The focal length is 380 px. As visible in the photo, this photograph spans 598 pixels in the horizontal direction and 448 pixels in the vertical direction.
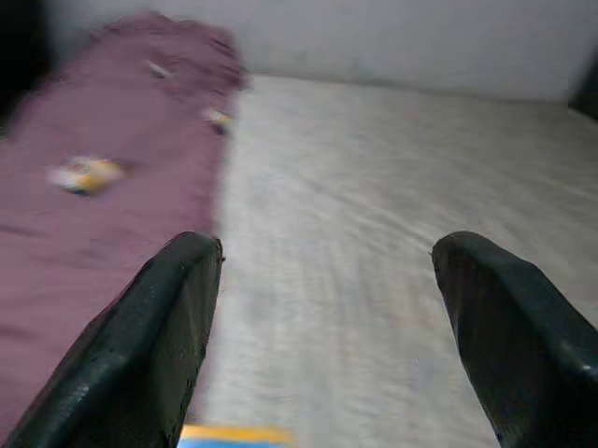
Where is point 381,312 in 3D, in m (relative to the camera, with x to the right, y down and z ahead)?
(0.119, 0.135, 0.552)

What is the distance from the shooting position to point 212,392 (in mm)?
428

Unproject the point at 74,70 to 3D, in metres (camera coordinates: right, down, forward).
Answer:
(-0.560, -0.371, 0.940)

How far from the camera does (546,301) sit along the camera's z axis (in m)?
0.066

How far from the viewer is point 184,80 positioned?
998 mm

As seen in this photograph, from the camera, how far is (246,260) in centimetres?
59.5

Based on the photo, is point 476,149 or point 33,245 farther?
point 476,149

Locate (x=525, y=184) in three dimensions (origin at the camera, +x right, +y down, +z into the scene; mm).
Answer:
(549, -86, 921)

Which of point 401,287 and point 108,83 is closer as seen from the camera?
point 401,287

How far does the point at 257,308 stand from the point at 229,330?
0.170ft

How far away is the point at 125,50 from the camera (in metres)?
1.015

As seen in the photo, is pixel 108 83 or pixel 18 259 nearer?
pixel 18 259

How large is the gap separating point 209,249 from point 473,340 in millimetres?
62

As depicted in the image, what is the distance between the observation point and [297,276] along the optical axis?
583mm

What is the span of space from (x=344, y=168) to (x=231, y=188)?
267 millimetres

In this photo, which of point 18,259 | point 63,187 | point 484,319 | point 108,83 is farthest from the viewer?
point 108,83

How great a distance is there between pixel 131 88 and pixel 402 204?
0.701 m

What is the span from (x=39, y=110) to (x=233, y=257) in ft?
1.990

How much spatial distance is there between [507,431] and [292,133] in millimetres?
921

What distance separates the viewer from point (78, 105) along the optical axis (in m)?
0.856

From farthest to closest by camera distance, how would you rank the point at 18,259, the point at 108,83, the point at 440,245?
the point at 108,83, the point at 18,259, the point at 440,245

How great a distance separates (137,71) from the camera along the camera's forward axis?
977 millimetres

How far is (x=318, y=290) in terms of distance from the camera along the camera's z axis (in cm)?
56.7
